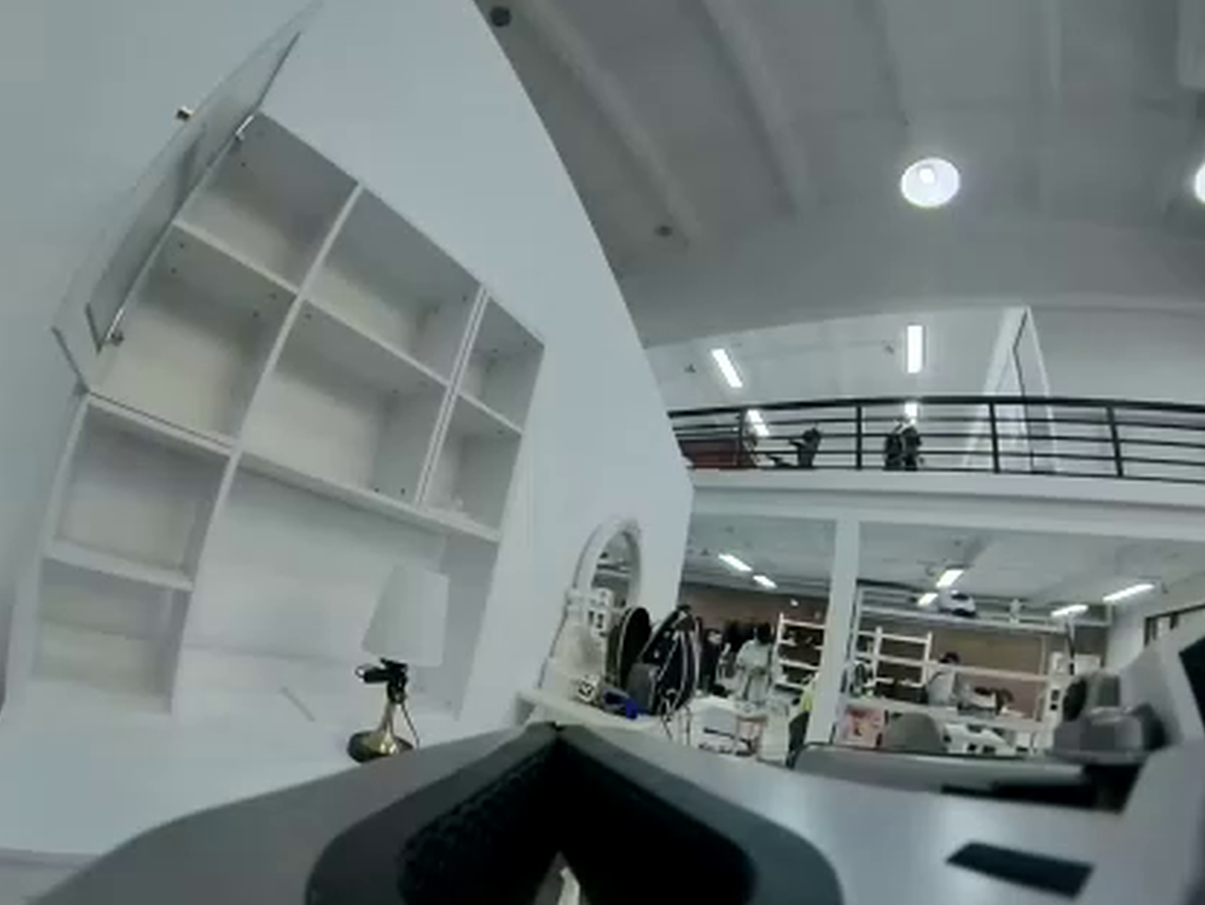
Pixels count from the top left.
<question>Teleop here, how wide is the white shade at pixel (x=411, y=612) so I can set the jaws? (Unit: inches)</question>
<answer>It measures about 5.3 in.</answer>
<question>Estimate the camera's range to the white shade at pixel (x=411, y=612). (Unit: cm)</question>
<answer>Somewhere near 80.1 cm.</answer>
